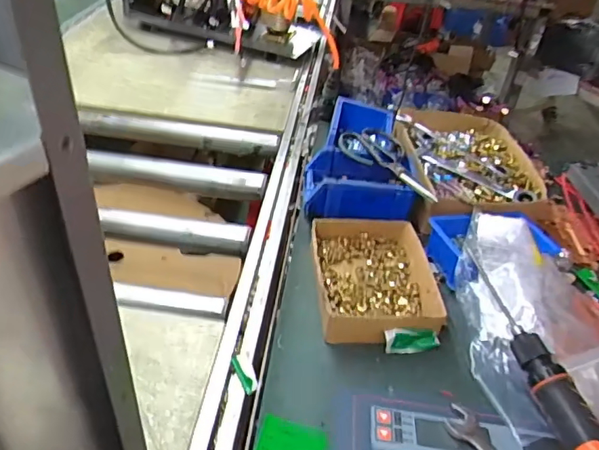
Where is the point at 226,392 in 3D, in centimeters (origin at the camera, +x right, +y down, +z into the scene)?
(-7.7, 17.7, 55.2)

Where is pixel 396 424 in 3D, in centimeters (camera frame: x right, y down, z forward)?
(9.5, 19.4, 50.8)

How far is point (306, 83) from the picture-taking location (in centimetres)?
118.7

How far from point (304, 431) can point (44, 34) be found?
0.40 meters

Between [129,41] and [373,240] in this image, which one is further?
[129,41]

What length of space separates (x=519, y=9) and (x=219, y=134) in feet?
4.71

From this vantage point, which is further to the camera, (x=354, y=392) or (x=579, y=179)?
(x=579, y=179)

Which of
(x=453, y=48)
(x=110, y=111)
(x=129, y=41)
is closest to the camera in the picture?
(x=110, y=111)

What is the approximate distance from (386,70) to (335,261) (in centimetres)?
174.7

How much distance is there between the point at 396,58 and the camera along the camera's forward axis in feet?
7.27

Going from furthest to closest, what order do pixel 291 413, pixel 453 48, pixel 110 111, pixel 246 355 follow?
pixel 453 48 > pixel 110 111 > pixel 246 355 > pixel 291 413

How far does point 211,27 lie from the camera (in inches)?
49.61

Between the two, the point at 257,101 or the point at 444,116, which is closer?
the point at 444,116

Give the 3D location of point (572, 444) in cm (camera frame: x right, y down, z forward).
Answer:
(24.7, 19.8, 47.1)

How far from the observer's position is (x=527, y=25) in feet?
6.50

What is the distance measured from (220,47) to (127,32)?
0.27 meters

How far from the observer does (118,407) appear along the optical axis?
0.34 meters

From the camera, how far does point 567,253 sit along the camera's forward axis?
73.9 centimetres

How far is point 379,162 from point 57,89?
595 millimetres

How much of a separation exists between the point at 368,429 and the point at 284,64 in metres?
0.94

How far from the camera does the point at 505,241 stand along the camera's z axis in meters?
0.61

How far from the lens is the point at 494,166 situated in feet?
2.70

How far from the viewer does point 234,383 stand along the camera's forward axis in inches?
22.32
